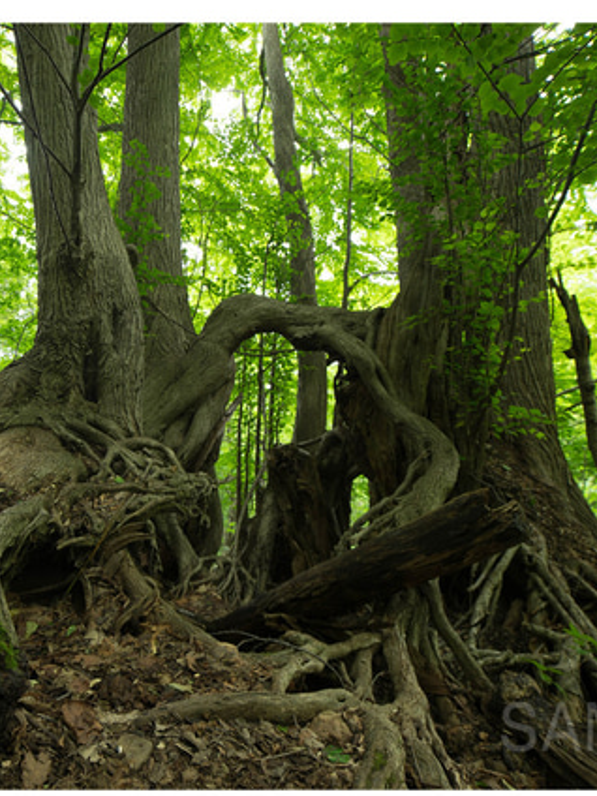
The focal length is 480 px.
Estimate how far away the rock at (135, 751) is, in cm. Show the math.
Edges: (135, 734), (135, 770)
Actual size ≈ 11.6 cm
Size in the image = 770 - 734 = 36 px
Distance from the camera = focal length * actual size / size in the image = 480 * 11.6 / 36 = 154.7 cm
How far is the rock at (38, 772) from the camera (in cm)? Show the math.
Edges: (29, 751), (29, 788)
Actual size ≈ 10.9 cm
Size in the image = 788 - 751 = 37 px
Distance from the camera = focal length * actual size / size in the image = 480 * 10.9 / 37 = 141.4 cm
